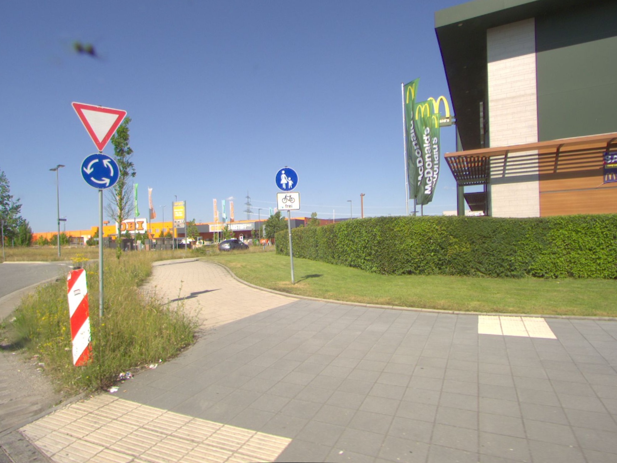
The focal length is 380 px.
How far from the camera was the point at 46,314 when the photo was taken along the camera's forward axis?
661 centimetres

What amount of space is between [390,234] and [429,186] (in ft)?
53.1

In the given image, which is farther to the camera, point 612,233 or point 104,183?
point 612,233

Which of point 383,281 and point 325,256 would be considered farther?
point 325,256

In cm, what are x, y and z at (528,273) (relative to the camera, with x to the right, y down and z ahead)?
(544, 100, 966)

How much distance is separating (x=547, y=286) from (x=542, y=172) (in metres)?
7.68

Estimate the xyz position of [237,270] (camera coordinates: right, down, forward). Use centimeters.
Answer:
(-255, 135, 1350)

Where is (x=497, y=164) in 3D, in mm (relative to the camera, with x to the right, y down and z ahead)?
(7326, -2501, 15148)

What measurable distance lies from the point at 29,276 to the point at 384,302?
13040 millimetres

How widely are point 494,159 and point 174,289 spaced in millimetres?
12725

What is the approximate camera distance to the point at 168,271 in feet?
49.2

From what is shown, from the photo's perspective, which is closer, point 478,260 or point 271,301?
point 271,301

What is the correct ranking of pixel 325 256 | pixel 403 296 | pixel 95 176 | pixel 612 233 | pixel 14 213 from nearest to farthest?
1. pixel 95 176
2. pixel 403 296
3. pixel 612 233
4. pixel 325 256
5. pixel 14 213

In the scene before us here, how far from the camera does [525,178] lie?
1476cm

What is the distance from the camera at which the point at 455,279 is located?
999 centimetres

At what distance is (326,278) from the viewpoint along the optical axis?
1105 cm

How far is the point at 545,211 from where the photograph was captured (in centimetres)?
1449

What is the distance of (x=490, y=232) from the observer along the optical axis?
9.90 m

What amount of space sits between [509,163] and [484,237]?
21.1ft

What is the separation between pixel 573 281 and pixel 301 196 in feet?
21.6

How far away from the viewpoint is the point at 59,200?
2864cm

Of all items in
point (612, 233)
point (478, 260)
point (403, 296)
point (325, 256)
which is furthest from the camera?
point (325, 256)

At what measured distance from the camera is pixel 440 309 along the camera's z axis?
6599 millimetres
